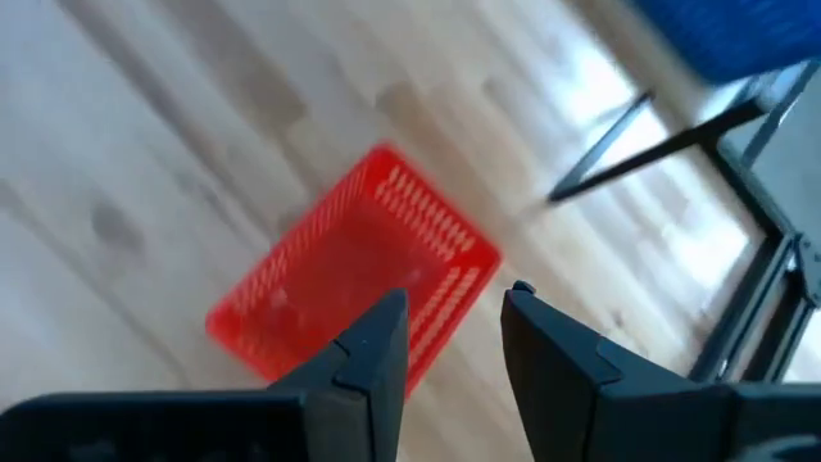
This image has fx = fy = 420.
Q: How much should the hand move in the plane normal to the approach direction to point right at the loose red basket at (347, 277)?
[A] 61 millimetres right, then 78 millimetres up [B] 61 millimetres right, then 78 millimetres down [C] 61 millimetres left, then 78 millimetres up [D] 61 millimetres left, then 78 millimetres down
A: D
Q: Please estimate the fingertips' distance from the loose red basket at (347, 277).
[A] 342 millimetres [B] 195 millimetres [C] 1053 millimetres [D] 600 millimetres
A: B
